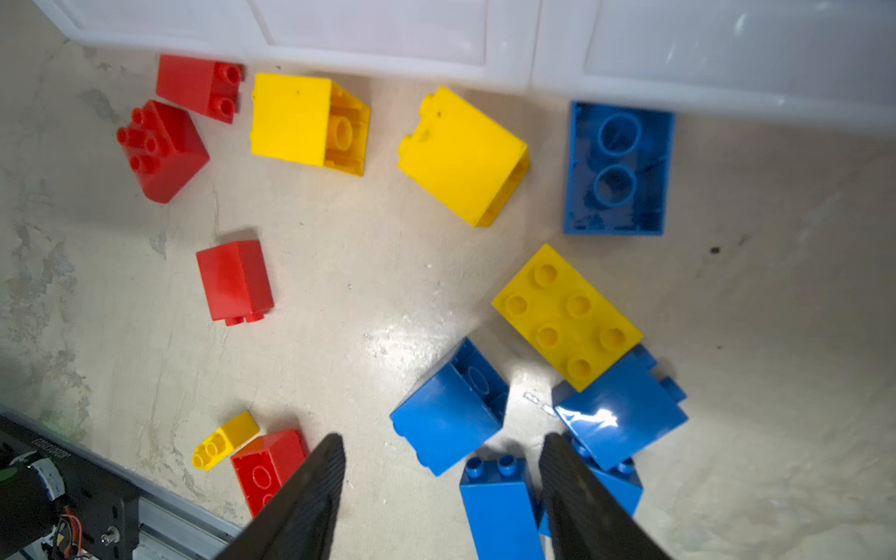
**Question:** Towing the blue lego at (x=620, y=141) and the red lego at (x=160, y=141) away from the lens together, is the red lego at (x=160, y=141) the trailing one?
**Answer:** no

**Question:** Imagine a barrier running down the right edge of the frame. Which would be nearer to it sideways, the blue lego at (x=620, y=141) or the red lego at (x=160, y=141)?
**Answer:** the blue lego

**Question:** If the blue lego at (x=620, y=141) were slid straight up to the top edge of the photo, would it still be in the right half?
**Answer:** yes

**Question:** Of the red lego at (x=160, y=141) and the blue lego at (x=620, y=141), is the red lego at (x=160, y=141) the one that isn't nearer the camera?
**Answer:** yes

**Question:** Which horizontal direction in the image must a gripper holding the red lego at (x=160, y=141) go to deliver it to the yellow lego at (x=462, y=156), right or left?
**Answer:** right

